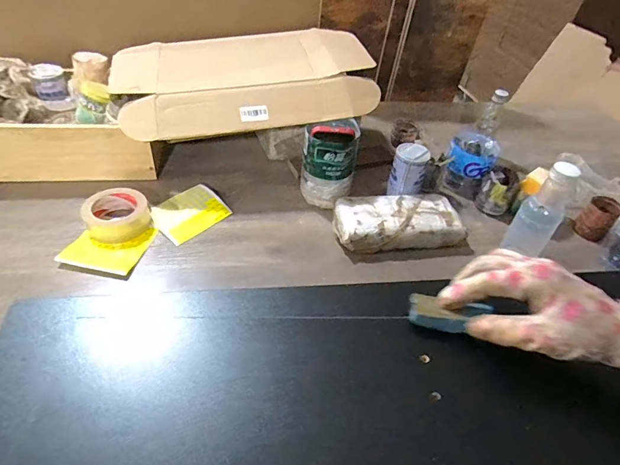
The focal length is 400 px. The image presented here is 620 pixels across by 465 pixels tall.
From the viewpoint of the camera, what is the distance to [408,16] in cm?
108.0

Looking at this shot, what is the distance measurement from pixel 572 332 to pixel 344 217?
1.589 ft

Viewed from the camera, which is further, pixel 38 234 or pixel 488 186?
pixel 488 186

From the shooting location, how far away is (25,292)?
622mm

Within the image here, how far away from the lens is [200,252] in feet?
2.369

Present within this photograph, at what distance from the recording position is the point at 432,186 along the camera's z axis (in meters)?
0.883

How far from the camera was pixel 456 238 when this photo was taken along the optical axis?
0.764 meters

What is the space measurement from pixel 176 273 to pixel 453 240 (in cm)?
50.5

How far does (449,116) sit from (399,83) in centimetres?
19.2

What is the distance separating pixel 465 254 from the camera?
76.9cm

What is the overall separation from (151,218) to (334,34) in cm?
60.9

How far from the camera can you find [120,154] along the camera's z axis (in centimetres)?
80.9

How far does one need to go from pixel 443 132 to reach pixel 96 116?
0.836 metres

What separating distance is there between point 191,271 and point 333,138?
1.122 ft

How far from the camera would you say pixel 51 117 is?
87.9cm

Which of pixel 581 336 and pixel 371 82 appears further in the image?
pixel 371 82

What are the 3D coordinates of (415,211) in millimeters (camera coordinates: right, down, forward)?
(198, -40, 763)

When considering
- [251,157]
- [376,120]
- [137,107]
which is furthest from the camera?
[376,120]

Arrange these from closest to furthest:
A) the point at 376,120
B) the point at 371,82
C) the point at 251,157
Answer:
the point at 371,82 → the point at 251,157 → the point at 376,120

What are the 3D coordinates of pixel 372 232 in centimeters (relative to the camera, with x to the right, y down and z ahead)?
(11.2, -0.1, 72.7)

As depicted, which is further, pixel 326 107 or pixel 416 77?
pixel 416 77

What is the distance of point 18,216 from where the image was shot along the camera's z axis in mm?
740

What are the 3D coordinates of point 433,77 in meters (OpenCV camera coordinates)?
(0.376, -0.474, 1.234)
